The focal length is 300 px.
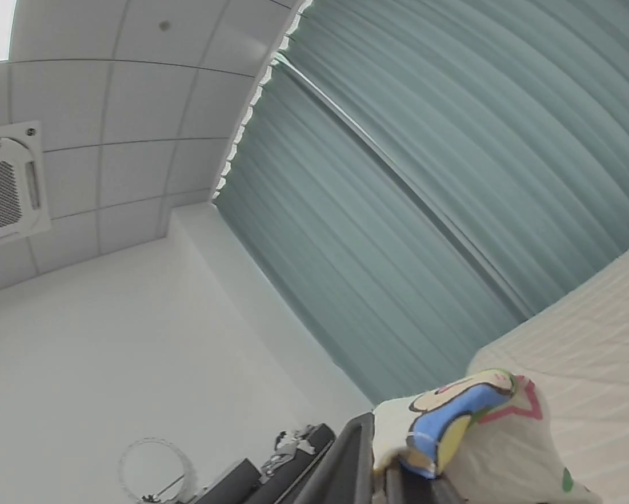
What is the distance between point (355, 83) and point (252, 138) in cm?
112.6

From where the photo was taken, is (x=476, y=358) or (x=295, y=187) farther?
(x=295, y=187)

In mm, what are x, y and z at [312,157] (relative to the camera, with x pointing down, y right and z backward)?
(-704, -29, -2174)

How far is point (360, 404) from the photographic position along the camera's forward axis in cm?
237.3

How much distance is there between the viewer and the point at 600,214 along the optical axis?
105.1cm

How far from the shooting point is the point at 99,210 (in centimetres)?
227.3

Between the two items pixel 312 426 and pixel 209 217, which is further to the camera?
pixel 209 217

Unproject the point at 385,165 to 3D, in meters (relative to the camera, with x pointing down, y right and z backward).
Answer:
(-0.555, 0.441, -1.803)

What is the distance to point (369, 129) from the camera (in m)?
1.793

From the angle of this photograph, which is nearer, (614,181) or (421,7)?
(614,181)

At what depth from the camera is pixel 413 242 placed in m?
1.808

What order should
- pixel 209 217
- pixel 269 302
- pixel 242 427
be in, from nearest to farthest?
pixel 242 427 < pixel 269 302 < pixel 209 217

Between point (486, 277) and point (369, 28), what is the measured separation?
5.704ft

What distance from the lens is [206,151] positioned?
2.622 meters

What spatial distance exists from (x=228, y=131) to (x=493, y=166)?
2.224 metres

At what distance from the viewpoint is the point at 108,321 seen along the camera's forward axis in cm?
230.2

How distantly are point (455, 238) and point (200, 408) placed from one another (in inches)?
89.82

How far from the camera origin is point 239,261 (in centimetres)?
284.9

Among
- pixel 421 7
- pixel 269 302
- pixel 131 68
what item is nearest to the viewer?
pixel 421 7

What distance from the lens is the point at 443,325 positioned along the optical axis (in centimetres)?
179.9

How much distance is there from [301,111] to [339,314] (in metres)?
1.607

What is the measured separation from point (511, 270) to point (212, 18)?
8.030 feet

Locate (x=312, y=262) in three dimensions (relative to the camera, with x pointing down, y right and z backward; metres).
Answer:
(0.089, -0.020, -2.428)
